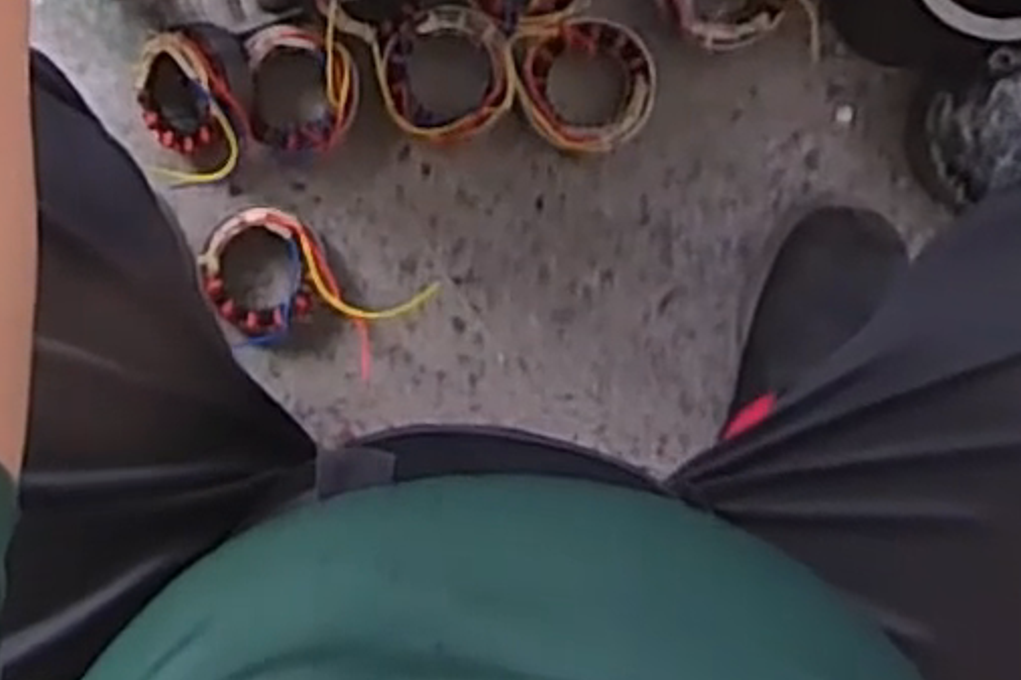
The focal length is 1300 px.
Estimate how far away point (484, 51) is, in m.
0.869
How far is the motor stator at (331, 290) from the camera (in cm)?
90.3
